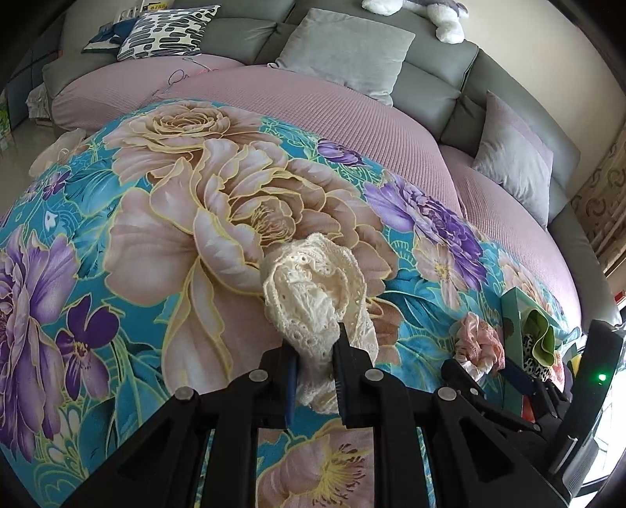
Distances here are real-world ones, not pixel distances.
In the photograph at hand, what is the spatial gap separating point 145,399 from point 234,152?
24.9 cm

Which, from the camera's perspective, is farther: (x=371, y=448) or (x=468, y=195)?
(x=468, y=195)

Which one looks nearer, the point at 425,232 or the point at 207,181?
the point at 207,181

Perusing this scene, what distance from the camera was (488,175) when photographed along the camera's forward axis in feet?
1.845

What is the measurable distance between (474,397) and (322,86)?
2.213 ft

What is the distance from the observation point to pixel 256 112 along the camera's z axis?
32.8cm

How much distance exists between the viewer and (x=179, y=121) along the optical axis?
247 millimetres

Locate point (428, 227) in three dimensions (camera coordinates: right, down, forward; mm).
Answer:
(149, -54, 278)

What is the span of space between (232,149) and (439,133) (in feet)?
2.746

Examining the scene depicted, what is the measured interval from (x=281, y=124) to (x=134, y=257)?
11.31 inches

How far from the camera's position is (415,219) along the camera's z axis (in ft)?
0.909

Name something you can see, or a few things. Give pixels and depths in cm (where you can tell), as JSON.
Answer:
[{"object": "cream lace scrunchie", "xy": [313, 289]}, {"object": "floral blanket", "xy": [156, 234], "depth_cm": 16.0}, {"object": "plush toy", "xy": [430, 12]}]

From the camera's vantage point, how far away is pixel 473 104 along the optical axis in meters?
0.607

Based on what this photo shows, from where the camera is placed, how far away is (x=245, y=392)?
0.067 metres

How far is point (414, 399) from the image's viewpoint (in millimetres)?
68

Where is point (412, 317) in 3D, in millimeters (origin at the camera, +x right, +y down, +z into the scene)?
(87, 41, 194)

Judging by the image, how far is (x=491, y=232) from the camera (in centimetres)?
40.5

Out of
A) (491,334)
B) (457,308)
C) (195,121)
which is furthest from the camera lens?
(195,121)
